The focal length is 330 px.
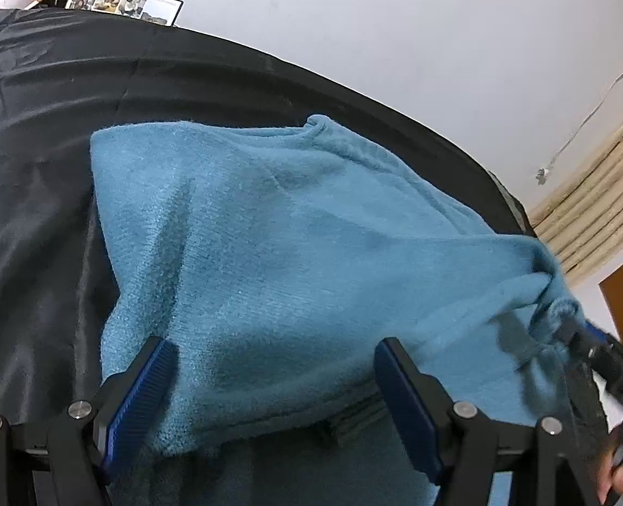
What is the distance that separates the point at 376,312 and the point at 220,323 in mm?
80

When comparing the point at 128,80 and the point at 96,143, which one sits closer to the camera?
the point at 96,143

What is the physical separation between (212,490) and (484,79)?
3.670 feet

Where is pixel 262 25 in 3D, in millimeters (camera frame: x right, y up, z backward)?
(-119, 638, -766)

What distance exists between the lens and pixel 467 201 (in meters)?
0.449

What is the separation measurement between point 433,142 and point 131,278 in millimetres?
536

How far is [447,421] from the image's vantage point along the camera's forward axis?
0.072m

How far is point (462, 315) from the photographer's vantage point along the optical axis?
0.605 ft

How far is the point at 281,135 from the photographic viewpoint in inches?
9.83

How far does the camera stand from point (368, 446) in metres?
0.148

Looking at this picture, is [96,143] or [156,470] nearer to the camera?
[156,470]

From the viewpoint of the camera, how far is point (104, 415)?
0.063 m

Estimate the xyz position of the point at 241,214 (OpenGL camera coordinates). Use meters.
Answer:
(-0.032, 0.018, -0.147)

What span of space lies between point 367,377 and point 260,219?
8.7 cm

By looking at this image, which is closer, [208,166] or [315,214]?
[208,166]

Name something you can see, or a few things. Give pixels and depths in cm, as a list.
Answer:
- blue sweater (290,253): 15.7 cm

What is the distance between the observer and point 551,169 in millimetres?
1017

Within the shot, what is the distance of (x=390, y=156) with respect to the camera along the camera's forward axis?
325 mm
